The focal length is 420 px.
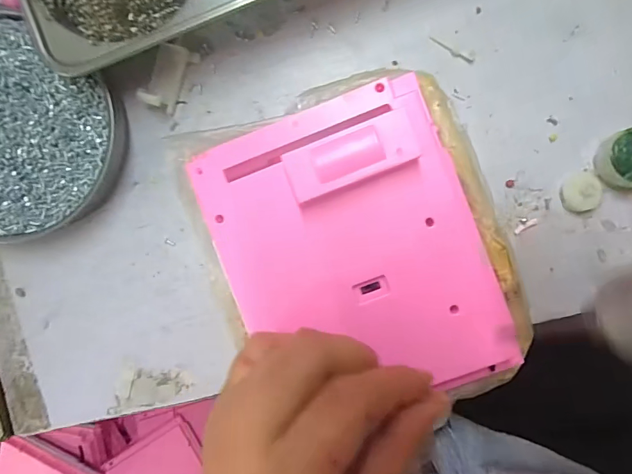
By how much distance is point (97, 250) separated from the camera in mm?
272

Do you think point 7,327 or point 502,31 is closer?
point 502,31

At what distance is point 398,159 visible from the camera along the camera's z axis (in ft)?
0.624

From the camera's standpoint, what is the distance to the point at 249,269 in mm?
213

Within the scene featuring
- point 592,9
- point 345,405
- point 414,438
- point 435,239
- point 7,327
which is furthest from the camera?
point 7,327

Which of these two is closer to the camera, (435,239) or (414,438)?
(414,438)

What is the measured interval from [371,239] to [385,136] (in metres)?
0.050

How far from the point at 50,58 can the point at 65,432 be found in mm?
584

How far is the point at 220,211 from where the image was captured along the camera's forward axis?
0.695 feet

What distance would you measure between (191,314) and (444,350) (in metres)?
0.163

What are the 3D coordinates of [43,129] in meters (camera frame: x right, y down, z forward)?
(-0.167, -0.066, 0.258)

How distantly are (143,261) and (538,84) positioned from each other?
27.1 centimetres

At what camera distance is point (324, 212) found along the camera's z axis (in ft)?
0.681

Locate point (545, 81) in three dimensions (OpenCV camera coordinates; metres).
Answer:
(0.139, -0.095, 0.255)

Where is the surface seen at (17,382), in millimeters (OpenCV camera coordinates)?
(-202, 98, 284)

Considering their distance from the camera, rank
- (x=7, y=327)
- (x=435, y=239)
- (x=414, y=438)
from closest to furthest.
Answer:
1. (x=414, y=438)
2. (x=435, y=239)
3. (x=7, y=327)

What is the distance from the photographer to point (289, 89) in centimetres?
26.4

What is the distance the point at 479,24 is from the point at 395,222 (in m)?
0.146

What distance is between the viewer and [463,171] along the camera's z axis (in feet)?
0.715

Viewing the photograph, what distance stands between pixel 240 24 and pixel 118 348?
222 millimetres

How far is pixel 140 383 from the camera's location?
0.913 feet

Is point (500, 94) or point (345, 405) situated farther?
point (500, 94)

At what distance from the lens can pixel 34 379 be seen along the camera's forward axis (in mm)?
285
